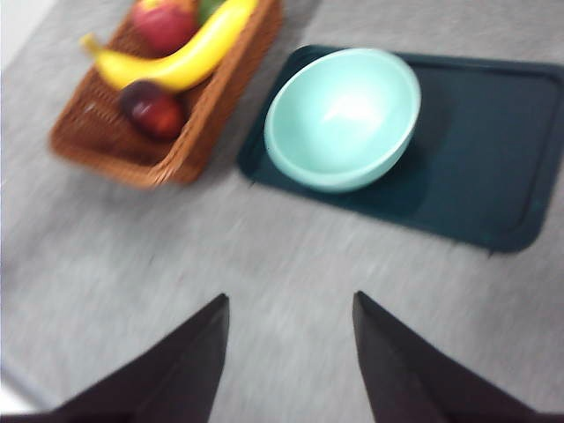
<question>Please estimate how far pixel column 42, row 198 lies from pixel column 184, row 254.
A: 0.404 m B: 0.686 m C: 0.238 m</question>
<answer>C: 0.238 m</answer>
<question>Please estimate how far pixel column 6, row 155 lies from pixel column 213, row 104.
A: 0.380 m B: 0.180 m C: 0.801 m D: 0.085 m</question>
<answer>A: 0.380 m</answer>
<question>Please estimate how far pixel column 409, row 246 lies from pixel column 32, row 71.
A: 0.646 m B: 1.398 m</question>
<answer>A: 0.646 m</answer>
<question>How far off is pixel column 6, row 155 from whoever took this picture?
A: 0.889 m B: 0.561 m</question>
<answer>B: 0.561 m</answer>
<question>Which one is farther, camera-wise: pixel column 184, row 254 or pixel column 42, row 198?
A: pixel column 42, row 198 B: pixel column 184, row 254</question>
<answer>A: pixel column 42, row 198</answer>
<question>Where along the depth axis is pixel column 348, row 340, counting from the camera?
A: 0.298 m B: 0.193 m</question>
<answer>A: 0.298 m</answer>
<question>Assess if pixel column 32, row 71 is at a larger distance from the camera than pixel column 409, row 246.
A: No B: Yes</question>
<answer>B: Yes</answer>
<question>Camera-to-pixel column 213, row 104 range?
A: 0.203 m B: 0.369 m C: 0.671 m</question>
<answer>B: 0.369 m</answer>
